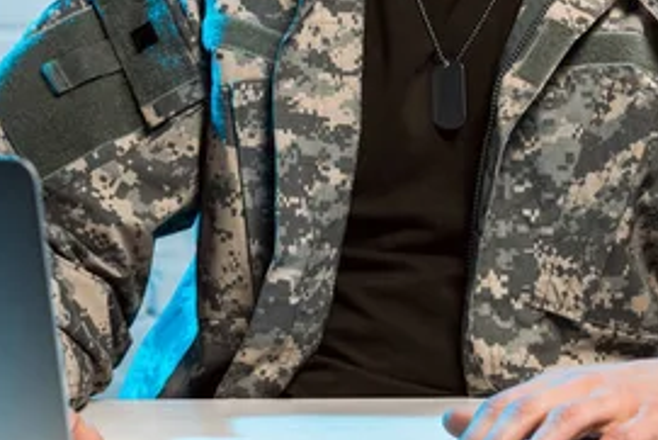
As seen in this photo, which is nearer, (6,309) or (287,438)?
(6,309)

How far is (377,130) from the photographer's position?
1.39 m

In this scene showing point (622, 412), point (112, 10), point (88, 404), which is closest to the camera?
point (622, 412)

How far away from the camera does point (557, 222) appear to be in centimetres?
133

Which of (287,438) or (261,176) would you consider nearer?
(287,438)

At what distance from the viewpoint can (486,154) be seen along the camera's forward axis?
4.39 ft

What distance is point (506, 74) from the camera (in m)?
1.32

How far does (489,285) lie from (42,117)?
0.38 meters

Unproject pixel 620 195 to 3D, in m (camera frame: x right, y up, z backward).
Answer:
(0.23, 0.02, -1.34)

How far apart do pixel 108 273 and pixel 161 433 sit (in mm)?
320

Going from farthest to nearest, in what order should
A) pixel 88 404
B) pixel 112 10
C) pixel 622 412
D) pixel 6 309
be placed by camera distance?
pixel 112 10, pixel 88 404, pixel 622 412, pixel 6 309

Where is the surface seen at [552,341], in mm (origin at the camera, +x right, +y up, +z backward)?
(179, -97, -1344)

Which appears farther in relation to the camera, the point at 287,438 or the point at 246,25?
the point at 246,25

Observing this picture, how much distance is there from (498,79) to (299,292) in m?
0.23

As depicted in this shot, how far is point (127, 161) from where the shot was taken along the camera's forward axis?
136 centimetres

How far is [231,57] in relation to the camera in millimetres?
1359

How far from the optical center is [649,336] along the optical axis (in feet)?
4.52

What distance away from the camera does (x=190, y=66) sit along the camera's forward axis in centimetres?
138

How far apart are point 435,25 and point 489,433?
1.96 feet

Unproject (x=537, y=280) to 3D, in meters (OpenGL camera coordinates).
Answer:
(0.17, -0.05, -1.33)

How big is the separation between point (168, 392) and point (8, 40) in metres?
0.91

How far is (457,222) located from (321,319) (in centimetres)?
14

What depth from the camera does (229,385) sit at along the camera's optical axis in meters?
1.39
